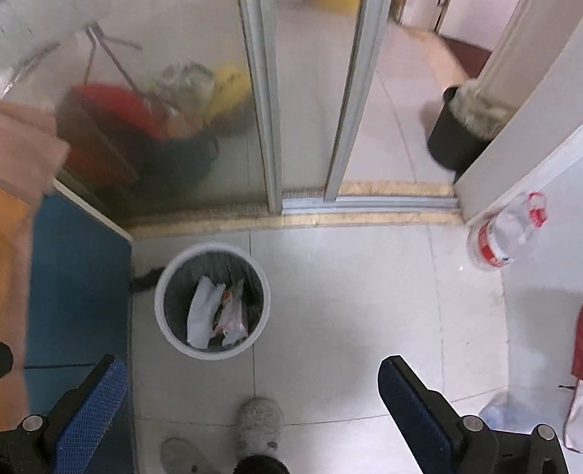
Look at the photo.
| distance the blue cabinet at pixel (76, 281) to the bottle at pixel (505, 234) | 117.7 cm. |
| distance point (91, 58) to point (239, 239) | 67.9 cm. |
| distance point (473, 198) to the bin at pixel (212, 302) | 90.7 cm. |
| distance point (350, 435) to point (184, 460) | 50.1 cm. |
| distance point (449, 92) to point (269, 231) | 81.2 cm. |
